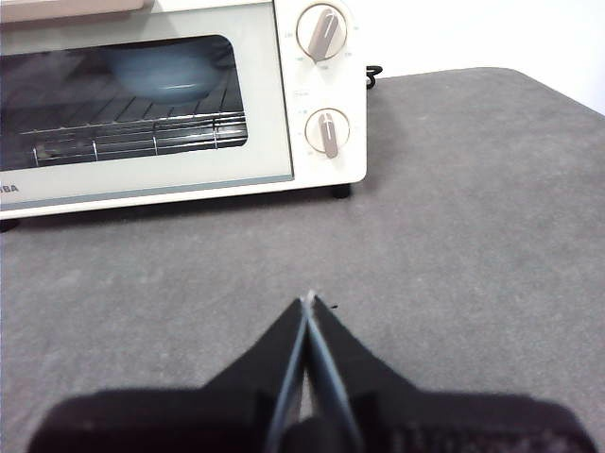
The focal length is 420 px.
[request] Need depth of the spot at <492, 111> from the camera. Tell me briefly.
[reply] Depth: 22 inches.
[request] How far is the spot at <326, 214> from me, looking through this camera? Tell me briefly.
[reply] It's 15 inches away.
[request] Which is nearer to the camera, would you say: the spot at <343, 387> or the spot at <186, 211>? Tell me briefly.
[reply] The spot at <343, 387> is nearer.
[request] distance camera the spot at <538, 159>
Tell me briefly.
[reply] About 18 inches.
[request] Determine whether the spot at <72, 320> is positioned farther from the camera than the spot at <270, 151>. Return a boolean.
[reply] false
